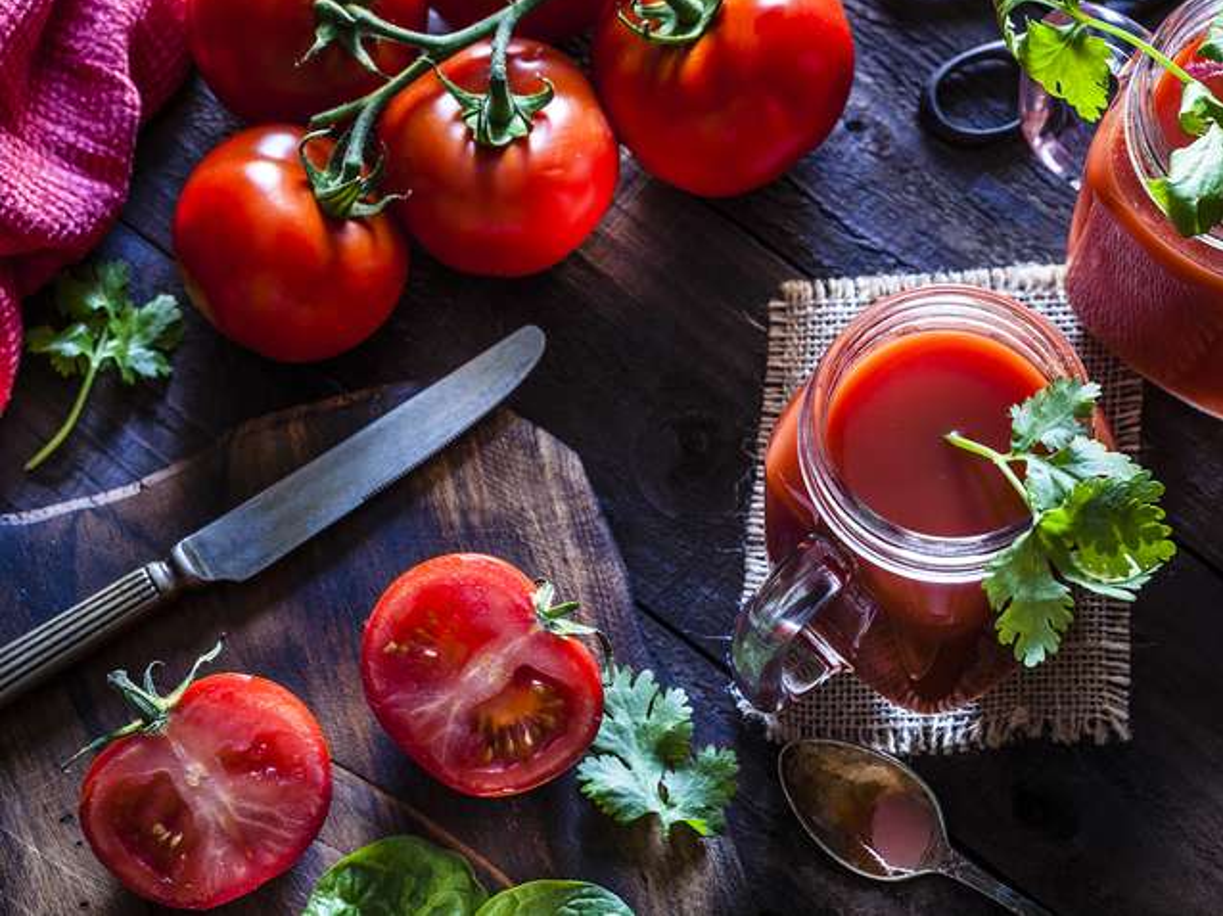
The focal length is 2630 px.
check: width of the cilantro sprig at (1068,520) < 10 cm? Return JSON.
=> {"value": true}
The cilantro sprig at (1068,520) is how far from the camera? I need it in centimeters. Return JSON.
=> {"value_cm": 65.7}
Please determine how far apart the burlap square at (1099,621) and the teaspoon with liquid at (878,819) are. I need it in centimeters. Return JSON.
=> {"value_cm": 8.7}
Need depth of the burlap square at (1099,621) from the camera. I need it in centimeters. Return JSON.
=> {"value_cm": 77.0}
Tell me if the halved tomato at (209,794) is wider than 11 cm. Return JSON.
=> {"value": false}
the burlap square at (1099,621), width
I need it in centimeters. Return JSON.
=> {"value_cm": 12.3}
